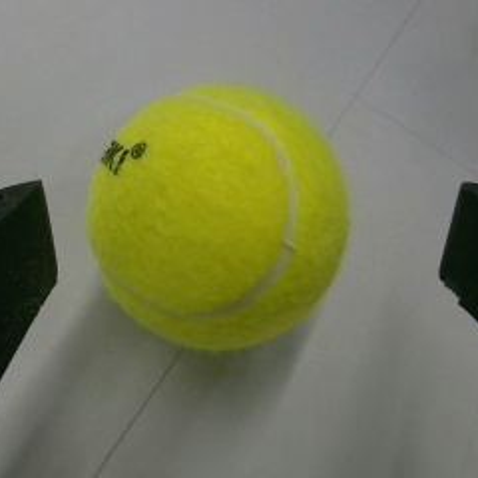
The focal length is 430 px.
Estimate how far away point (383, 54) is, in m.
0.213
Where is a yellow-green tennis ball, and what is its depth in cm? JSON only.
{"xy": [216, 216], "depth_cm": 8.2}
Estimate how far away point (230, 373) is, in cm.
13.0
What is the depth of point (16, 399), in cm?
11.6
